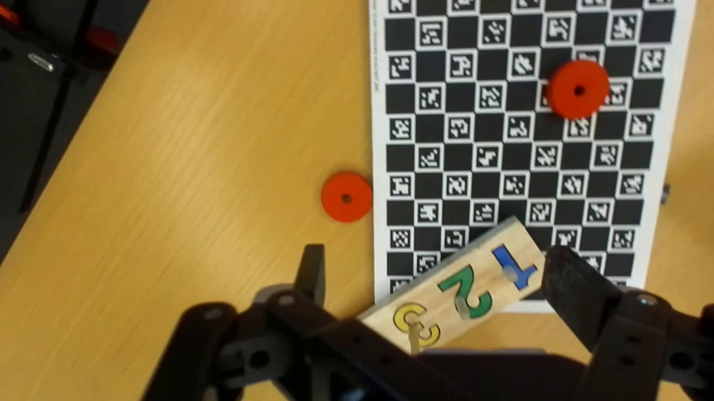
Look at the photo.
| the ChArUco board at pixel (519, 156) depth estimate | 283 mm. |
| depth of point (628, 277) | 302 mm. |
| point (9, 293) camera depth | 321 mm. |
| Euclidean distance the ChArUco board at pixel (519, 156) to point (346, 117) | 123 mm. |
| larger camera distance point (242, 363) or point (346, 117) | Point (346, 117). |
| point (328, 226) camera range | 309 mm. |
